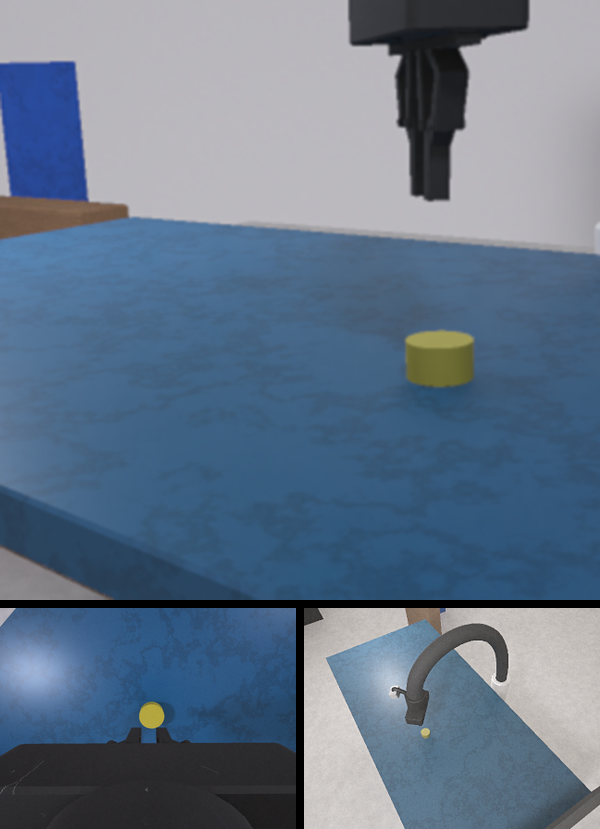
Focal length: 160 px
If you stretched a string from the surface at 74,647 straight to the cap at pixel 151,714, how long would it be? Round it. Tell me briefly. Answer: ~15cm
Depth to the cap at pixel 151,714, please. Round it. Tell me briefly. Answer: 24cm or so.
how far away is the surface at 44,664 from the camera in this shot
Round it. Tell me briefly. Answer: It's roughly 24cm from the lens.
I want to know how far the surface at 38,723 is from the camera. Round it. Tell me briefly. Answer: 27cm from the camera.
